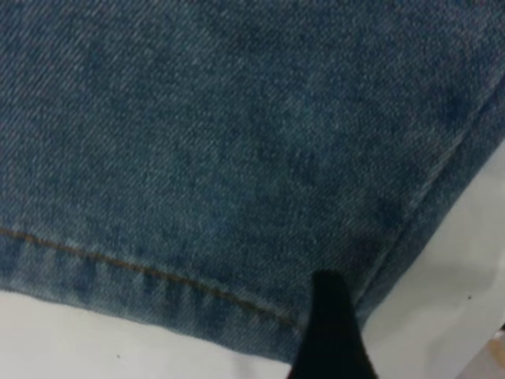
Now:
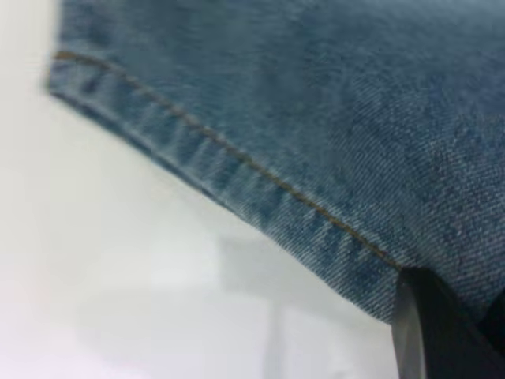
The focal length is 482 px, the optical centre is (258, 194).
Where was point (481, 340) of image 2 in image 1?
on the gripper
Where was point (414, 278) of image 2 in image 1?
on the gripper
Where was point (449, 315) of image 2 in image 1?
on the gripper
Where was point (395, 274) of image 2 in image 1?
moved
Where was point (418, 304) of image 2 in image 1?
on the gripper
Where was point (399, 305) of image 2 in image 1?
on the gripper
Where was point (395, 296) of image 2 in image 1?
on the gripper
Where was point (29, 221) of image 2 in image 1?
out of view
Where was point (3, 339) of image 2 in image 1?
out of view
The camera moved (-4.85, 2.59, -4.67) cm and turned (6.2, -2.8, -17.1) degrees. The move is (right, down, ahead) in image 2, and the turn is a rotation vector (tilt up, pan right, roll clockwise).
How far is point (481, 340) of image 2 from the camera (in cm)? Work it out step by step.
In image 1: it moves with the camera, so can't triangulate
Estimated depth ≈ 9.4 cm
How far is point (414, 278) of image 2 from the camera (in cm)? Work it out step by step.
In image 1: it moves with the camera, so can't triangulate
Estimated depth ≈ 12.0 cm
